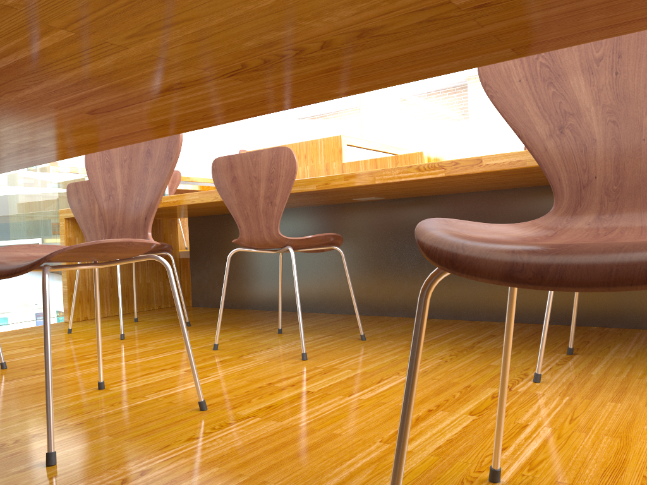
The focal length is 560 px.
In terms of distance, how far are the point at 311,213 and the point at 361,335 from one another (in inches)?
39.3

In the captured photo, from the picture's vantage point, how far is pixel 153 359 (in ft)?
6.26

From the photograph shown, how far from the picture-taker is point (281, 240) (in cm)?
190

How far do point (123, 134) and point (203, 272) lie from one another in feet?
8.60

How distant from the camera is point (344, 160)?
3094 millimetres

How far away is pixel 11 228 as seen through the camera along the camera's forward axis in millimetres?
2789

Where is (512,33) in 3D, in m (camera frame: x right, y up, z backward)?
(0.17, 0.18, -0.49)

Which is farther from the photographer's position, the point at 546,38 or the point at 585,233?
the point at 585,233

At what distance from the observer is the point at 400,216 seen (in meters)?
2.62

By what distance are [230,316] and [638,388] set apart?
2.05 m

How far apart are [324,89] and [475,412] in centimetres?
83

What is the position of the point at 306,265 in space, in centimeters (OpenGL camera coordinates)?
(-9, -12, -295)

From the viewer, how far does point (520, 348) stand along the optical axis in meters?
1.82

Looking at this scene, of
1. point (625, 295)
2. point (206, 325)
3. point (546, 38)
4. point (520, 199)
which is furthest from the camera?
point (206, 325)

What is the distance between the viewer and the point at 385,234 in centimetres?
267

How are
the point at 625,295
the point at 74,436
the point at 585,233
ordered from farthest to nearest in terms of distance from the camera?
the point at 625,295
the point at 74,436
the point at 585,233

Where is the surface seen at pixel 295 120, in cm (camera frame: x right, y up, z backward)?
(-44, 189, -868)

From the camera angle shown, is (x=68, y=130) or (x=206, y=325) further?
(x=206, y=325)

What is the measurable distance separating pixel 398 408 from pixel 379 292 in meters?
1.46

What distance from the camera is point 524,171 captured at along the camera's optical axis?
1662 mm

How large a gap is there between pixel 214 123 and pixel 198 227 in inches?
106

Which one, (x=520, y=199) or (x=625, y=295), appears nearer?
(x=625, y=295)

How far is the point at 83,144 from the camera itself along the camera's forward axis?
3.01 ft
